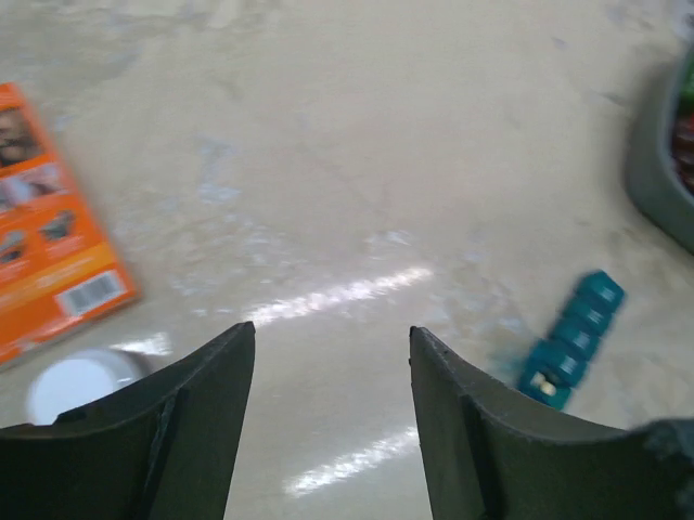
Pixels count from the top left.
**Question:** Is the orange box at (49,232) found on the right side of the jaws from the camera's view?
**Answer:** no

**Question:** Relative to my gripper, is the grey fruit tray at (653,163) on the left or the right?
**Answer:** right

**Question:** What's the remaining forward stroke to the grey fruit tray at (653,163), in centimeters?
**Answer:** 26.8cm

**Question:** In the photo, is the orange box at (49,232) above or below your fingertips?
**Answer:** above

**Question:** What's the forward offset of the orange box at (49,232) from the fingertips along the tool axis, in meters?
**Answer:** 0.120m

